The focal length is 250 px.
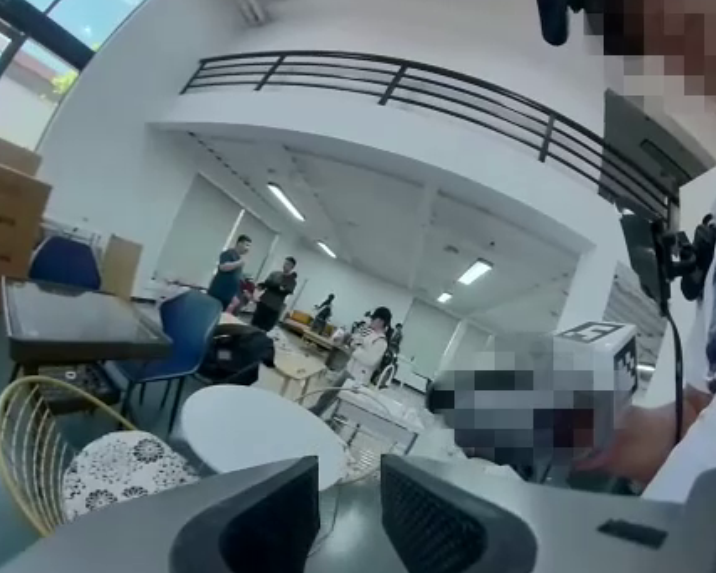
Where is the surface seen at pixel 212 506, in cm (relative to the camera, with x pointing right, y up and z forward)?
(-4.2, -6.1, 4.9)

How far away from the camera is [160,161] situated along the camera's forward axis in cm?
271.6

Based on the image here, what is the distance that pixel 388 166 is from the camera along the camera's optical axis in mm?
2277

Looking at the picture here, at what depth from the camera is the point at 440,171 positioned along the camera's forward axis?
6.723ft

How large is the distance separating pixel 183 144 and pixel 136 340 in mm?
3433

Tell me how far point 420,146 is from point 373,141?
38.6 cm

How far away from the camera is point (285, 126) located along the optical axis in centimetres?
217.2

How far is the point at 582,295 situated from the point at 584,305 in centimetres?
8.8

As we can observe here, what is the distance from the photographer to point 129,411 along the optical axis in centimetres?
81.3

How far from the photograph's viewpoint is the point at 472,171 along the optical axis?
194.2 cm

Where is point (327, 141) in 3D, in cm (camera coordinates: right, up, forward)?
(-25.9, 131.8, 219.9)

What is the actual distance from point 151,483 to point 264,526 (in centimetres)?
73.7

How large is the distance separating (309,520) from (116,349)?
3.360 feet

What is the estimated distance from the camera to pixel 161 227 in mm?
3080

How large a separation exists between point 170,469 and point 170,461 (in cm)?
2.7

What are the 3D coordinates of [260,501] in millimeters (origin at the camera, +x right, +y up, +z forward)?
(-29, -63, 55)

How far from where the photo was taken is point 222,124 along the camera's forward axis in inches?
91.39

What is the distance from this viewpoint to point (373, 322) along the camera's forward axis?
8.612 ft
